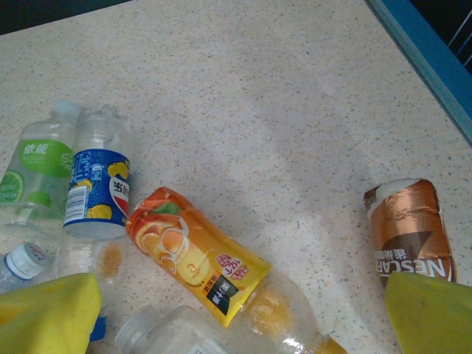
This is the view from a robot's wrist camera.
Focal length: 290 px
To slide the green-labelled bottle at (32, 167) toward the centre of the photo, which side of it should I push, right or left?
Answer:
left
If this camera image were flipped horizontally twice, which side of the orange-labelled bottle at (196, 257) would the green-labelled bottle at (32, 167) be on: right or left?
Answer:
left
Which way should the camera pan to bring the blue-labelled bottle at (96, 184) to the centre of the view, left or right?
Answer:
left
In the camera image, the orange-labelled bottle at (196, 257) is present on which side of the blue-labelled bottle at (96, 184): left or right?
Answer:
right
